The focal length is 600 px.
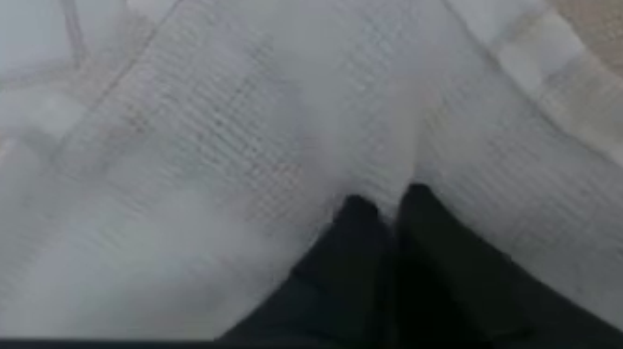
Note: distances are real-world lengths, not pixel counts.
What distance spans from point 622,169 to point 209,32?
0.251 feet

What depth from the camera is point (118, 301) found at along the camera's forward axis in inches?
4.54

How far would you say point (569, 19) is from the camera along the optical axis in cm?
10.2

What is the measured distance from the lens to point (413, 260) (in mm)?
87

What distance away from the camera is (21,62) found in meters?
0.11

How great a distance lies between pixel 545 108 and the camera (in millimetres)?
102

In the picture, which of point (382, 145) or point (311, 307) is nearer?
point (311, 307)

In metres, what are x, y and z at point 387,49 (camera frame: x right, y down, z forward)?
(0.013, -0.022, 0.104)

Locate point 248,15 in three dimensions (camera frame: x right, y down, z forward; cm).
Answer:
(-1.1, -2.9, 10.6)

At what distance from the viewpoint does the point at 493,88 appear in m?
0.10

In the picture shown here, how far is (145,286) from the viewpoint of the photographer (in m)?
0.12

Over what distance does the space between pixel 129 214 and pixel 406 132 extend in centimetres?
5.4

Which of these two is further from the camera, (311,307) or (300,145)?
(300,145)

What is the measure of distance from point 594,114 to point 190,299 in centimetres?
8.0

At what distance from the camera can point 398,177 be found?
0.353 feet

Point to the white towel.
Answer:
(378, 171)

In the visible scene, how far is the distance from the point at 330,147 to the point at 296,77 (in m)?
0.01
